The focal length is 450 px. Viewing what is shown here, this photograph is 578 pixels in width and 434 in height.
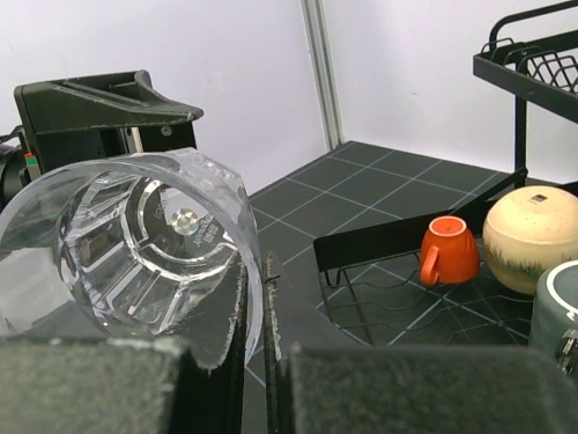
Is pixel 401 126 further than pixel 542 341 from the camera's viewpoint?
Yes

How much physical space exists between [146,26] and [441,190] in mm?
533

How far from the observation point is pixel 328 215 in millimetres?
732

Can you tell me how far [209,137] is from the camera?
0.822 metres

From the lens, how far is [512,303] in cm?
49.0

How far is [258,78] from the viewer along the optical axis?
0.855 m

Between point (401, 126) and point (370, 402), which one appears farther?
point (401, 126)

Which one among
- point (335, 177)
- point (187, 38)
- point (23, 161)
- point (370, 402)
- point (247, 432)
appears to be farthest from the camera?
point (335, 177)

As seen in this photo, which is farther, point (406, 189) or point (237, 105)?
point (237, 105)

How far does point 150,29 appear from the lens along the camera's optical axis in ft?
2.312

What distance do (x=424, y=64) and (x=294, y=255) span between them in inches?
15.73

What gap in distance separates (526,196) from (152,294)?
0.411 meters

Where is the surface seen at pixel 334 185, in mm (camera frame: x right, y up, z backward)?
(81, 56, -815)

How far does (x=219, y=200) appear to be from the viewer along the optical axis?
134mm

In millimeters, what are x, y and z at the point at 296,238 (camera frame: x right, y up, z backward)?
(11, -33, -691)

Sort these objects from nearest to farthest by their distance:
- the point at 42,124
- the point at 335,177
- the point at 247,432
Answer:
the point at 42,124 → the point at 247,432 → the point at 335,177

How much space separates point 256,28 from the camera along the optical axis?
82.3cm

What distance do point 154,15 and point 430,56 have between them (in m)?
0.454

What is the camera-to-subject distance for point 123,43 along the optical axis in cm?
68.4

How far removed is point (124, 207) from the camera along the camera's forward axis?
172mm

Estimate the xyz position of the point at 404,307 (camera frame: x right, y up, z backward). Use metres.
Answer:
(0.130, -0.102, -0.522)

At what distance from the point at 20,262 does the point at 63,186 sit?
0.092ft

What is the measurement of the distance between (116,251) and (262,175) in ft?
2.478
